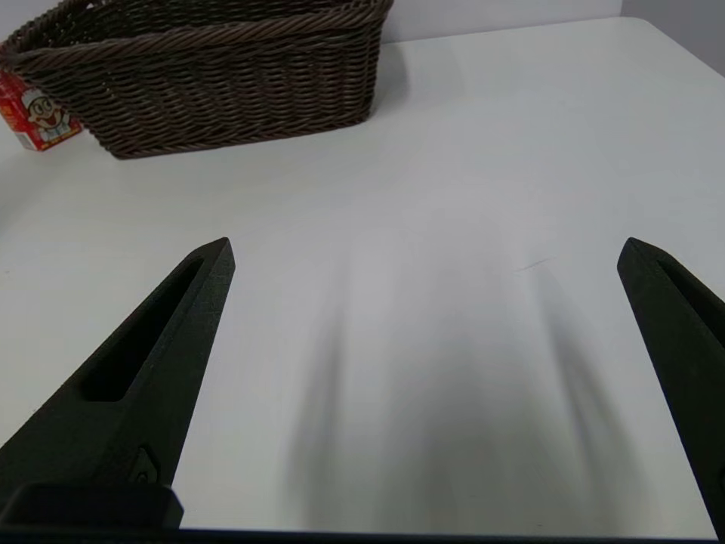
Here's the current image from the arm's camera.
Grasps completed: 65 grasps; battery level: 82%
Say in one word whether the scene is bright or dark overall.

Bright

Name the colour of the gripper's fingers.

Black

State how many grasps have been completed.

65 grasps have been completed.

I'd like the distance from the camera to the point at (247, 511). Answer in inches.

I'd estimate 7.3 inches.

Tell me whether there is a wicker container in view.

Yes, a wicker container is in view.

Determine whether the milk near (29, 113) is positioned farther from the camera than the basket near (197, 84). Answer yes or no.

yes

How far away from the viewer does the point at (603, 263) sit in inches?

Roughly 10.1 inches from the viewpoint.

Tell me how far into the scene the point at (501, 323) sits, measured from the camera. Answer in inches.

It's roughly 9.3 inches from the lens.

